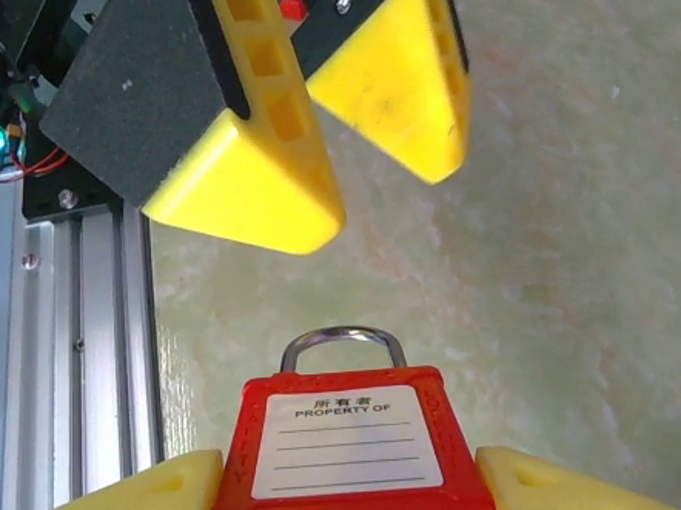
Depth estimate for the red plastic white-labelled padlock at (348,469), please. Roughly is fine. 0.09 m
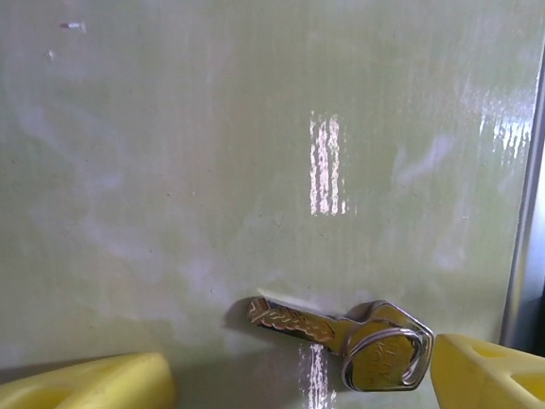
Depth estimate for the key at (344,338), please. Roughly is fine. 0.09 m
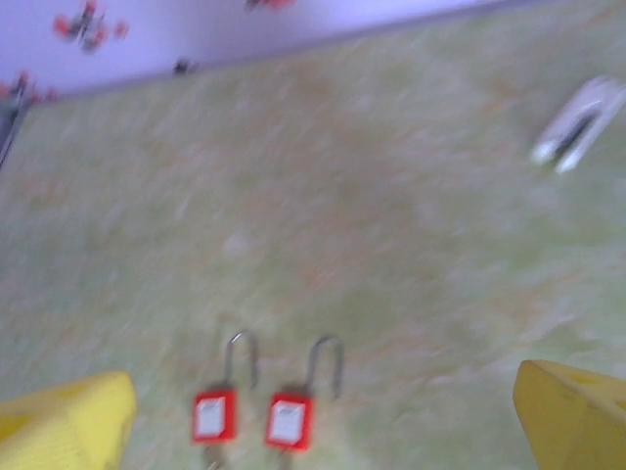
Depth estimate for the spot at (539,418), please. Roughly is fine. 0.08 m
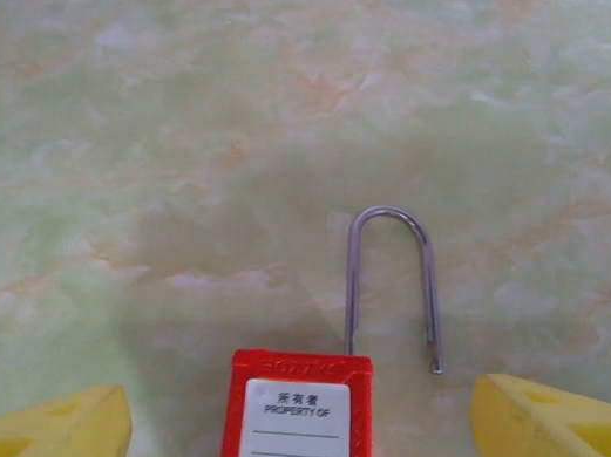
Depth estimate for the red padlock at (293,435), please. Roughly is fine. 0.11 m
